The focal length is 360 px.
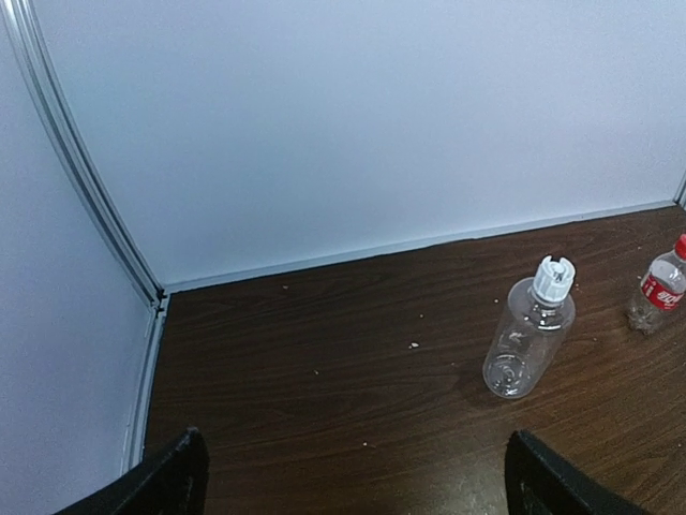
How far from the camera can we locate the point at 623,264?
1.641ft

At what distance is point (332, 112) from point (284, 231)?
19.9 centimetres

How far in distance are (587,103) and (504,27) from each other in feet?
0.678

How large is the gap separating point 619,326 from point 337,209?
1.501 ft

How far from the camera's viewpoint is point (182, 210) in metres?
0.496

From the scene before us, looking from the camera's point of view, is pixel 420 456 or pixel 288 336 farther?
pixel 288 336

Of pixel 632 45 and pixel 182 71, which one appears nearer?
pixel 182 71

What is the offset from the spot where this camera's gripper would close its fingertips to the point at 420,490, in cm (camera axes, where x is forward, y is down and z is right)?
(22.1, 17.2, 6.8)

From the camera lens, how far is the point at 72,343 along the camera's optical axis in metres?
0.344

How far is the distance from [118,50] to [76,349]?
37.2 centimetres

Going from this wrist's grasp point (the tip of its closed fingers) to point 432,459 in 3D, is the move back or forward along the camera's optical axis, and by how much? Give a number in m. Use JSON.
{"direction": "forward", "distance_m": 0.245}

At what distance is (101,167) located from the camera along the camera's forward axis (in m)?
0.422

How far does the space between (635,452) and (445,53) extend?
54.2cm

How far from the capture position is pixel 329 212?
0.538 m

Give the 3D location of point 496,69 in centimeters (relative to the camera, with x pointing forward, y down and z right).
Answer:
(41.8, -27.4, 19.8)

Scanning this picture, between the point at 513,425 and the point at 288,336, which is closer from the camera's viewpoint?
the point at 513,425

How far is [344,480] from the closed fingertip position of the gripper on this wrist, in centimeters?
29.1

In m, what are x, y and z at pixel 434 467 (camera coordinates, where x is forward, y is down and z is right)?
(0.331, 0.207, 0.086)

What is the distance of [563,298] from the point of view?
0.274 m

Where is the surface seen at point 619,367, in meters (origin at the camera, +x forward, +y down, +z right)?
(0.374, 0.130, 0.351)

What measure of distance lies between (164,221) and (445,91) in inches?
17.73

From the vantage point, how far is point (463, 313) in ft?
1.550

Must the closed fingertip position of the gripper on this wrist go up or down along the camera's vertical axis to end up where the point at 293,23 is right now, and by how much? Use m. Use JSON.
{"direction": "up", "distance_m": 0.339}

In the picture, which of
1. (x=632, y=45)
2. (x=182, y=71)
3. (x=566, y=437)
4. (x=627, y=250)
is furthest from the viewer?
(x=627, y=250)

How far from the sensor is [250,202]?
0.506 m

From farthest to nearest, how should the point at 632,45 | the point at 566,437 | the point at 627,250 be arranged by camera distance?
the point at 627,250 > the point at 632,45 > the point at 566,437

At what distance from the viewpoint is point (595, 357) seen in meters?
0.391
